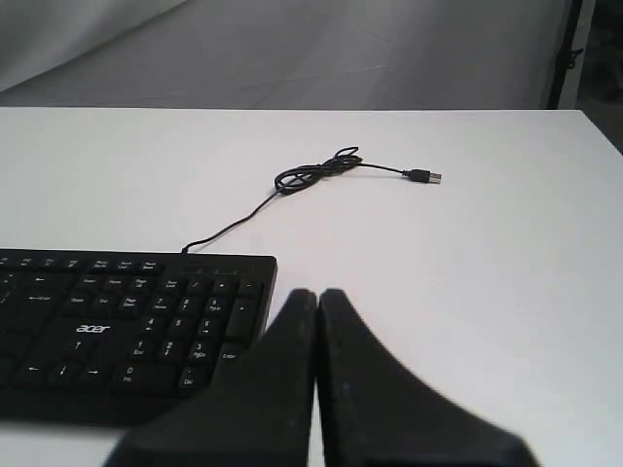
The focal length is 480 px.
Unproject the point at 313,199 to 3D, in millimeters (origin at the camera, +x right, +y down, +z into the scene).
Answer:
(3, -13, 480)

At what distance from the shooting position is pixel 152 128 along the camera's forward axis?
2.098 feet

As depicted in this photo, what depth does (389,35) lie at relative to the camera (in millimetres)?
1041

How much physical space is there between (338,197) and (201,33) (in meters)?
0.773

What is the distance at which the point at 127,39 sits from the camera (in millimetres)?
1111

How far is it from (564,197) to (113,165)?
48.0cm

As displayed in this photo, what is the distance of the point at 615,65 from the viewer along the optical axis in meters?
2.736

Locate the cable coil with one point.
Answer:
[316,173]

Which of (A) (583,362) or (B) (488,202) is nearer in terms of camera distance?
(A) (583,362)

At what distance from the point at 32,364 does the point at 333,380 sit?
27.5 cm

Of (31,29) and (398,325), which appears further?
(31,29)

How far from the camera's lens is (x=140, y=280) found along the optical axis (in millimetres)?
337

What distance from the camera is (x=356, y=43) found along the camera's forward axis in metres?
1.058

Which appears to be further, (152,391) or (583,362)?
(583,362)

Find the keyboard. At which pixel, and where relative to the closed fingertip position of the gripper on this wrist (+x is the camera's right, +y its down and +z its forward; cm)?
(136, 326), offset (-11.2, 3.8, 18.5)

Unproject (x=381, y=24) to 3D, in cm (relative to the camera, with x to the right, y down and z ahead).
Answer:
(15.0, -40.4, 103.3)

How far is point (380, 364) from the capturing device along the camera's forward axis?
0.263 feet

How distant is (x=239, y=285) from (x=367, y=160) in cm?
26.7

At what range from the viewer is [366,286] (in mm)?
374
